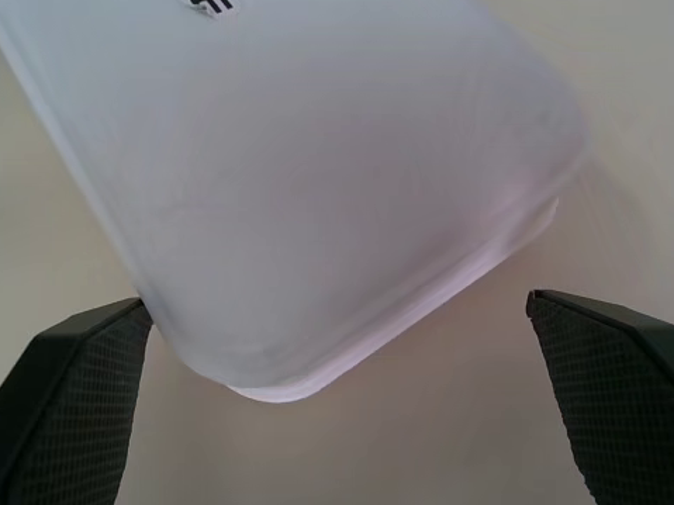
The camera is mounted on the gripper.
How far is the box at (x=322, y=135) from me, looking through this camera (millimeters)?
105 mm.

80 mm — is the surface at (x=135, y=234) closer than that to the camera?
No.

Which is the far one, the surface at (x=352, y=62) or the surface at (x=669, y=397)?
The surface at (x=352, y=62).

Tell which is farther away: the surface at (x=633, y=470) or the surface at (x=221, y=58).
The surface at (x=221, y=58).

So how far is the surface at (x=633, y=470) from the box at (x=322, y=135) (millimeters)?
72 mm.

camera to the surface at (x=369, y=245) distance pls
(Unit: millimeters)
93 mm.

If I'm looking through this camera, how far away is the surface at (x=113, y=114) (millimeters)?
109 mm.

Estimate how far the surface at (x=352, y=62) lies from the surface at (x=135, y=234) in the physical scene. (Unit: millimeters)
55 mm.

